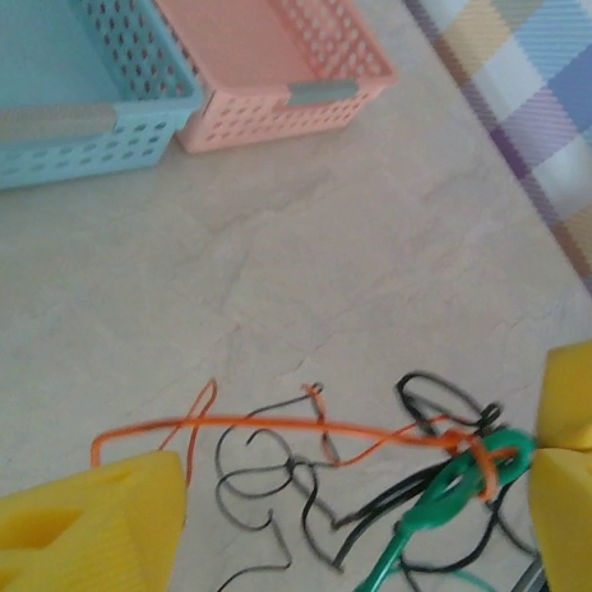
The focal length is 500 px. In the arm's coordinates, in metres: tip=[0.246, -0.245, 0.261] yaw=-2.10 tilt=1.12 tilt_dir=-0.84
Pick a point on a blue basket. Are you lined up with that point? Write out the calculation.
Blue basket: at (74, 84)
Going straight down, the gripper lands at: (112, 560)
Gap right in the image ≈ -0.104 m
Gap up in the image ≈ 0.307 m
Image right, in the arm's axes = (cos(yaw), sin(yaw)) = (cos(-2.10), sin(-2.10)) = (-0.505, -0.863)
Image up, in the arm's axes = (-sin(yaw), cos(yaw)) = (0.863, -0.505)
Move = gap right × image right + gap up × image up = -0.104 × (-0.505, -0.863) + 0.307 × (0.863, -0.505) = (0.317, -0.065) m
Goal = tip + move = (0.246, -0.245) + (0.317, -0.065) = (0.563, -0.310) m
Distance to move = √(0.317² + (-0.065)²) = 0.324 m
Lined up (within 0.02 m)? 0.324 ≥ 0.02, so no
